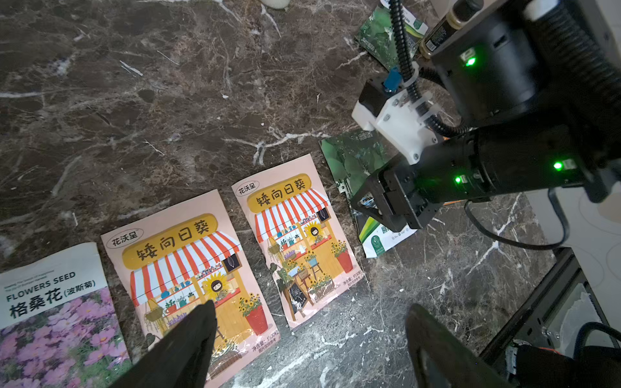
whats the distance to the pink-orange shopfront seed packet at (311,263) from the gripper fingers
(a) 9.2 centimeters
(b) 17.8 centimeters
b

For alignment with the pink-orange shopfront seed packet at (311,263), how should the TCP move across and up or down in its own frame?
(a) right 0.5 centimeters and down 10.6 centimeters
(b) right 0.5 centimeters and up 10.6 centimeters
a

